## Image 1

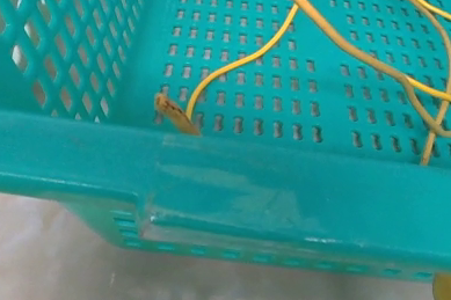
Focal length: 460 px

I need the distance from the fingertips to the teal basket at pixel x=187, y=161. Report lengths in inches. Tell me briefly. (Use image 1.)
1.5 inches in a straight line.

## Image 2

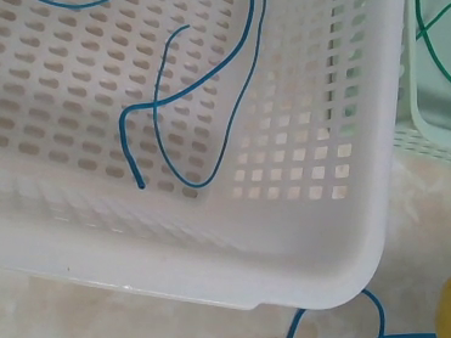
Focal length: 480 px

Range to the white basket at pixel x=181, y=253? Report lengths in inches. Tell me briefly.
6.8 inches.

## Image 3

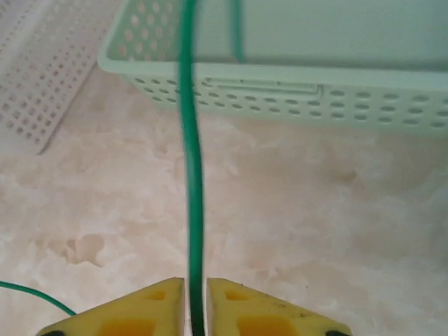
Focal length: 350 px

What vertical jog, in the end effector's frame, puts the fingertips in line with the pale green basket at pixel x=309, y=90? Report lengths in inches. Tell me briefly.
Move 0.9 inches up.

